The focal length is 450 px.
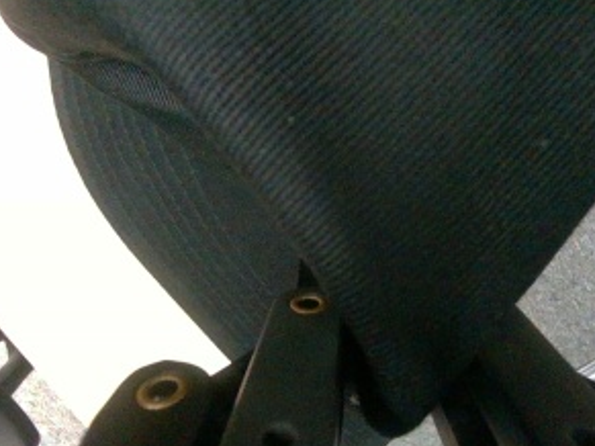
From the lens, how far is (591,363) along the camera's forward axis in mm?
1010

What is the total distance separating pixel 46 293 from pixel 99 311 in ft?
0.13

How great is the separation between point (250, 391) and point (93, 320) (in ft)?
1.02

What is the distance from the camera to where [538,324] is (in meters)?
1.00

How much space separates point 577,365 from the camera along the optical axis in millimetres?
1013

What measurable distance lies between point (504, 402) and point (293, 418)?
0.03 metres

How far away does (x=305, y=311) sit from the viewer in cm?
8.0

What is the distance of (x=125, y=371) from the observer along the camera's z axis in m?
0.34

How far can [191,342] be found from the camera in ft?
1.11

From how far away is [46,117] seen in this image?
1.014 ft

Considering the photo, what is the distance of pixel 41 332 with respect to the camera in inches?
13.11

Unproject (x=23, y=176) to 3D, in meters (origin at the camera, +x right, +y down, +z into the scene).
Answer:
(-0.188, -0.032, 0.315)

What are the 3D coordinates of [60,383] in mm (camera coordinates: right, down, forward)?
(-174, 118, 340)

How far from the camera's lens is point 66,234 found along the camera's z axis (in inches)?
12.70

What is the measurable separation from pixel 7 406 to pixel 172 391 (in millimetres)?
362

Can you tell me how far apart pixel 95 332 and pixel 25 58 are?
0.20m

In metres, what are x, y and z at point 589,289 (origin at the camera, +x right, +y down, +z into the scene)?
(0.675, 0.154, 0.984)

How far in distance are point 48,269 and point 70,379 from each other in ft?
0.28
